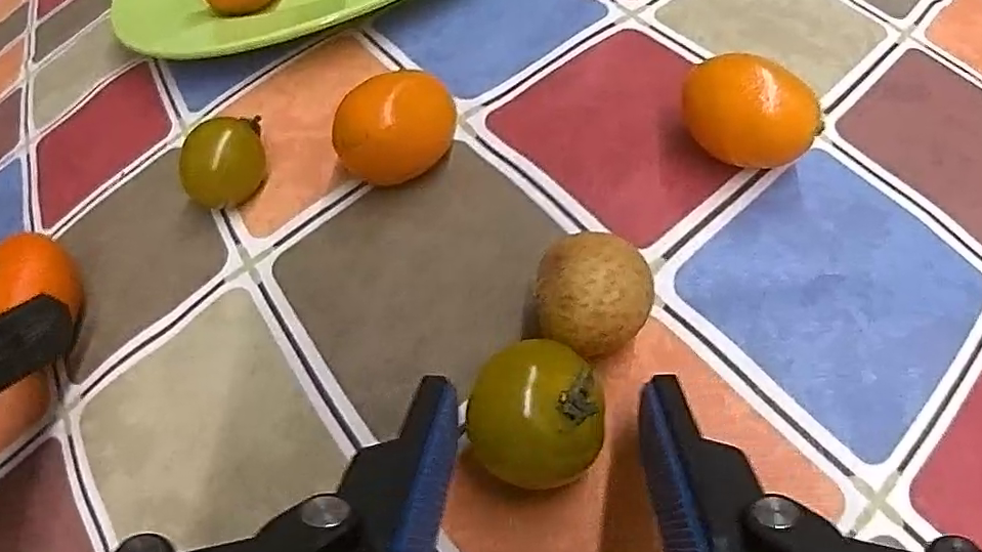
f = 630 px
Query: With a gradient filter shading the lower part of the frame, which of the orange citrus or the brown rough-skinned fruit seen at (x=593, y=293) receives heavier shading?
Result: The brown rough-skinned fruit
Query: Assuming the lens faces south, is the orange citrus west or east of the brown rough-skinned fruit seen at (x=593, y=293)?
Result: East
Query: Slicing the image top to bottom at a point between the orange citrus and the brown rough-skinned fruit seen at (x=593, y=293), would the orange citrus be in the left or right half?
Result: Left
